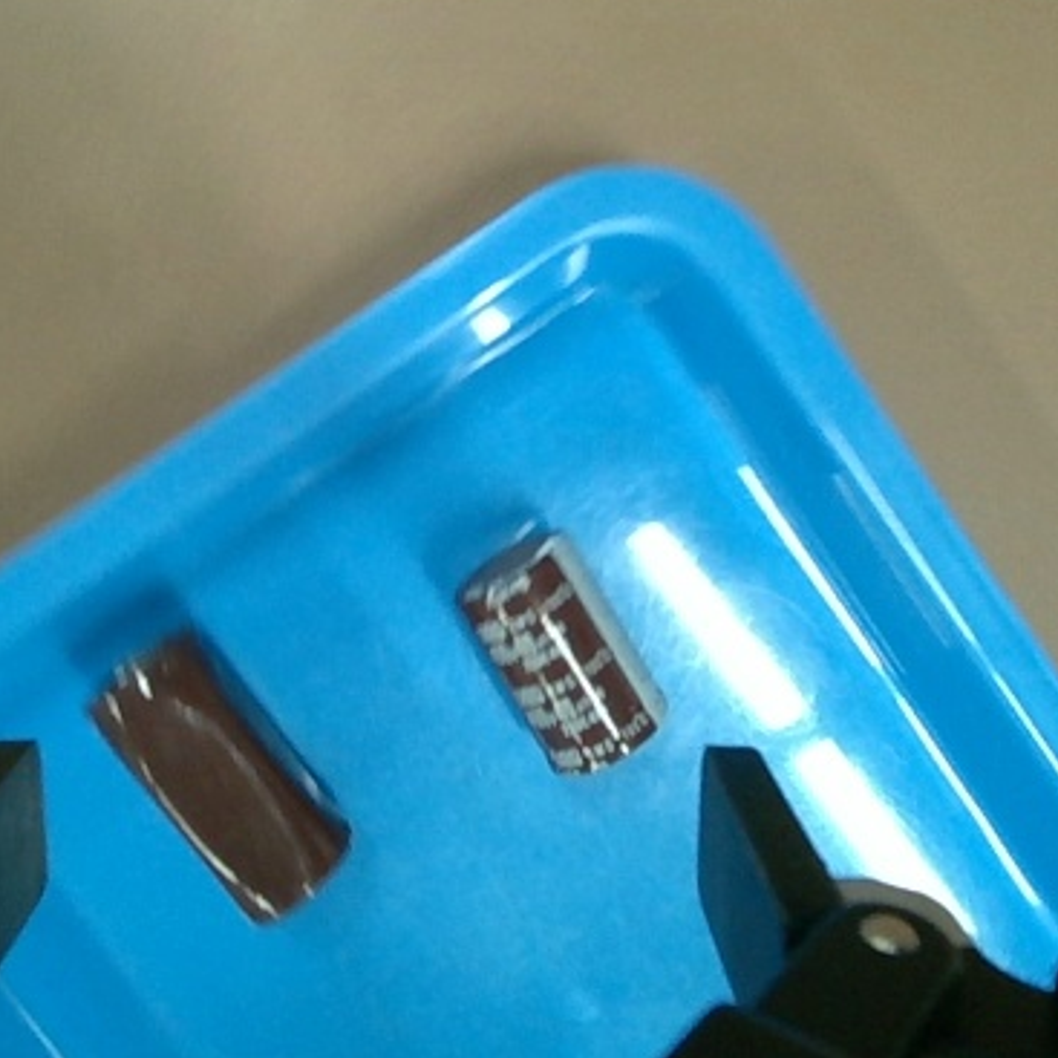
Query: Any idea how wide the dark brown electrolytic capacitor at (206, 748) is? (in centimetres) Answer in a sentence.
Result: To grasp the dark brown electrolytic capacitor at (206, 748), the gripper must open about 2.7 centimetres.
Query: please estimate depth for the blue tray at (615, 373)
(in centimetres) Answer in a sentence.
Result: Relative to the camera, the blue tray at (615, 373) sits at a depth of 26.4 centimetres.
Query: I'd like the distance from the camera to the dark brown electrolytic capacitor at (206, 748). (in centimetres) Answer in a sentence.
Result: The z-distance from the camera to the dark brown electrolytic capacitor at (206, 748) is 23.4 centimetres.
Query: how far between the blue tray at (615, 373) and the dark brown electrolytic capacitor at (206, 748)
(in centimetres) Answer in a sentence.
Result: The real-world distance between the blue tray at (615, 373) and the dark brown electrolytic capacitor at (206, 748) is approximately 12.4 centimetres.
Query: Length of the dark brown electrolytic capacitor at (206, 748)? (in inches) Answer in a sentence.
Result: A ruler laid along the dark brown electrolytic capacitor at (206, 748) would read about 2.4 inches.
